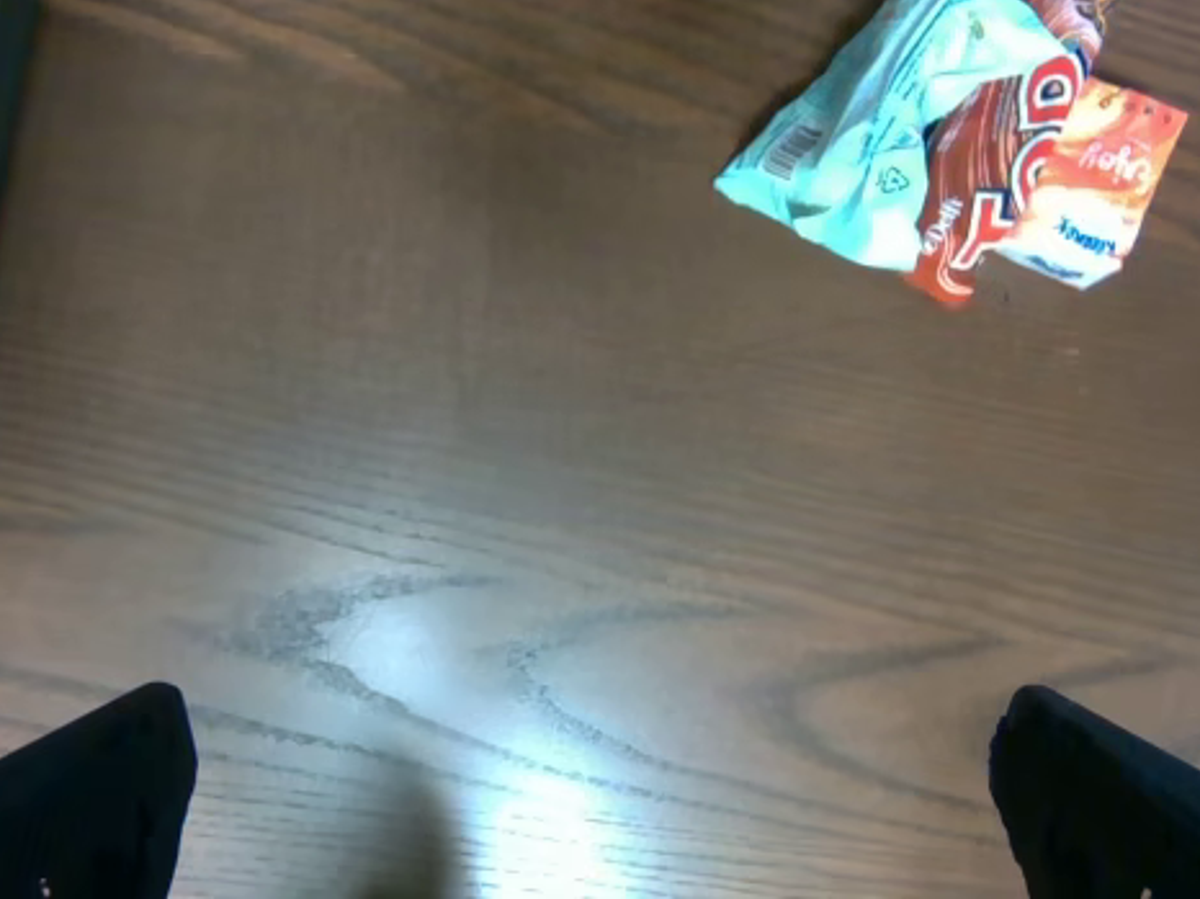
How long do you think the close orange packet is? Around 2.8 inches, longest side.
